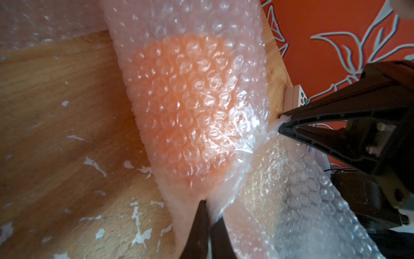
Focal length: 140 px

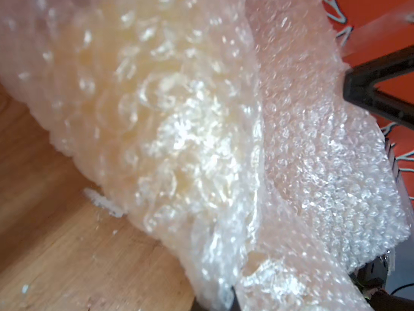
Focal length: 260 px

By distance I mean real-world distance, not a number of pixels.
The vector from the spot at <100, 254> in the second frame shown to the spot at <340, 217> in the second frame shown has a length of 15.5 cm.
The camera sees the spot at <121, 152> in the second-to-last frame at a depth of 13.0 cm.
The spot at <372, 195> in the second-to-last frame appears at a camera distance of 25.8 cm.
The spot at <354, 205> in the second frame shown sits 17.3 cm from the camera.
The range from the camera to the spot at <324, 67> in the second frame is 15.8 cm.
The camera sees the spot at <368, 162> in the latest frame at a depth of 16.7 cm.
